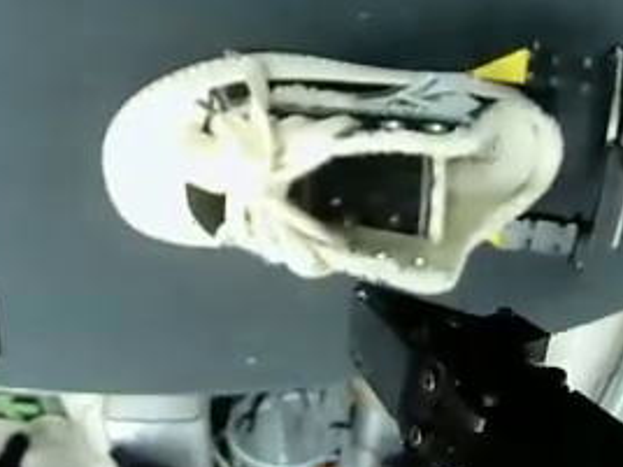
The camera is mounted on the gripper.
> How much distance separates the camera from the spot at x=38, y=240?
The camera is 28.4 centimetres from the spot at x=38, y=240.
> How much distance separates the camera from the spot at x=205, y=272?
The camera is 31.5 centimetres from the spot at x=205, y=272.
> How much distance separates the camera from the spot at x=31, y=338?
The camera is 31.7 centimetres from the spot at x=31, y=338.
> How much distance separates the camera from the spot at x=435, y=414?
The camera is 8.2 centimetres from the spot at x=435, y=414.
